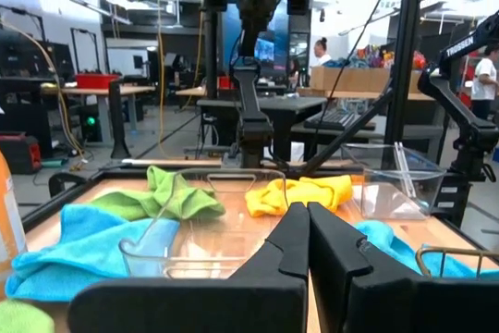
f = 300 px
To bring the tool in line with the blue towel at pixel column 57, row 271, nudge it left.
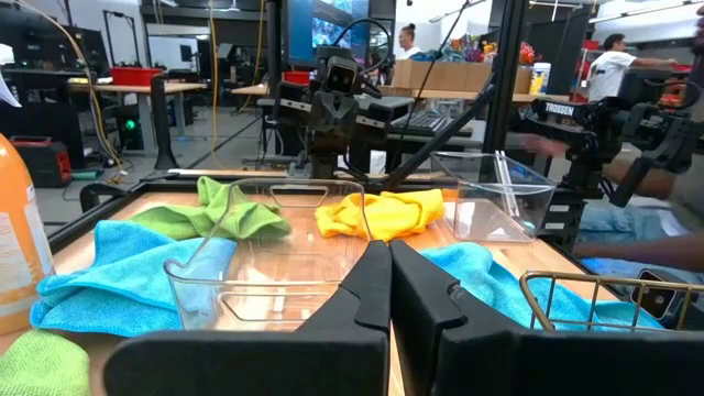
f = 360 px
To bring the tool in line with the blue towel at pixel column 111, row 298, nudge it left.
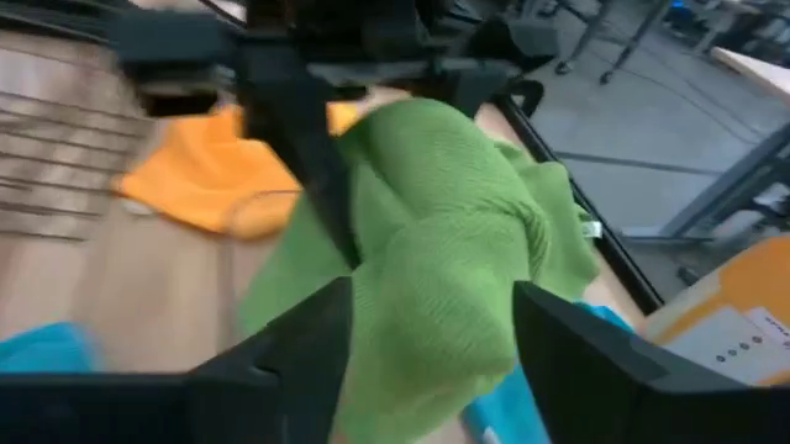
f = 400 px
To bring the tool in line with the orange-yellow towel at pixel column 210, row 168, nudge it left.
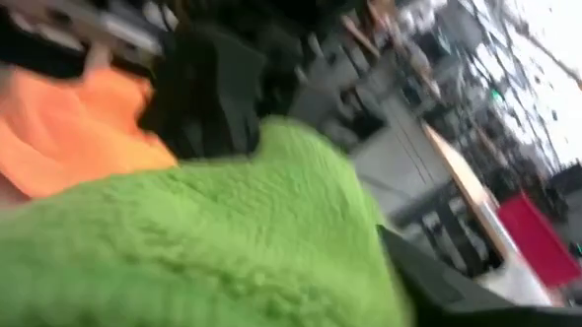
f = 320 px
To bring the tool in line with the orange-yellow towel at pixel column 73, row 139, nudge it left.
